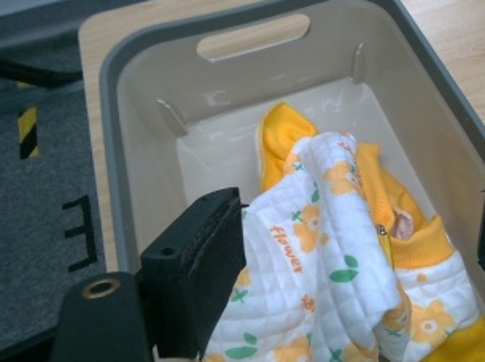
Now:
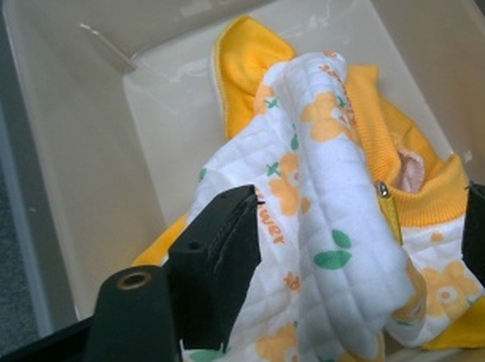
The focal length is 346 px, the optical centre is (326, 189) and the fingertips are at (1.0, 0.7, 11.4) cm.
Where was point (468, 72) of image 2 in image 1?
[446, 154]
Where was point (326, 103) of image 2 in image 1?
[342, 169]
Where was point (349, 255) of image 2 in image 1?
[356, 272]
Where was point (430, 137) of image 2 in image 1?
[418, 201]
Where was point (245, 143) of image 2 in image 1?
[277, 194]
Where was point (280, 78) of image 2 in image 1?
[306, 149]
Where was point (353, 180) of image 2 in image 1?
[360, 222]
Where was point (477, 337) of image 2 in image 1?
out of view
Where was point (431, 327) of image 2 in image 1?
[416, 351]
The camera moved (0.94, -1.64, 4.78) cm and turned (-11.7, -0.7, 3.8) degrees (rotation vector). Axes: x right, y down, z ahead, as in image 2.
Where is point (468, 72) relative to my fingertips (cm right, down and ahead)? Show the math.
Same point in image 1: (446, 154)
Lens distortion: small
Corrected for the turn = (446, 154) rotated by (11.7, 0.7, -3.8) degrees = (451, 71)
Shift in x = 451 − 468 = -17 px
Pixels from centre = 451 − 326 = 125 px
Depth = (focal length × move right − pixels from centre × move ahead) ÷ shift = (346 × 0.94 − 125 × 4.78) ÷ (-17) = (325.24 − 597.5) ÷ (-17) = -272.26 ÷ (-17) = 16.0 cm
Right of the camera = (x − centre x) × depth ÷ focal length = (468 − 326) × 16.0 ÷ 346 = 6.6 cm
Down from the camera = (y − centre y) × depth ÷ focal length = (72 − 189) × 16.0 ÷ 346 = -5.4 cm
Offset = (right, down, depth) − fingertips = (6.6, -5.4, 16.0) − (1.0, 0.7, 11.4) = (5.6, -6.1, 4.6) cm
Between the fingers? no
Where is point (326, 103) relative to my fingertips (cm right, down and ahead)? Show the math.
Same point in image 1: (342, 169)
Lens distortion: small
Corrected for the turn = (342, 169) rotated by (11.7, 0.7, -3.8) degrees = (343, 95)
Shift in x = 343 − 326 = 17 px
Pixels from centre = 343 − 326 = 17 px
Depth = (focal length × move right − pixels from centre × move ahead) ÷ shift = (346 × 0.94 − 17 × 4.78) ÷ 17 = (325.24 − 81.26) ÷ 17 = 243.98 ÷ 17 = 14.4 cm
Right of the camera = (x − centre x) × depth ÷ focal length = (326 − 326) × 14.4 ÷ 346 = 0.0 cm
Down from the camera = (y − centre y) × depth ÷ focal length = (103 − 189) × 14.4 ÷ 346 = -3.6 cm
Offset = (right, down, depth) − fingertips = (0.0, -3.6, 14.4) − (1.0, 0.7, 11.4) = (-1.0, -4.3, 3.0) cm
Between the fingers? no
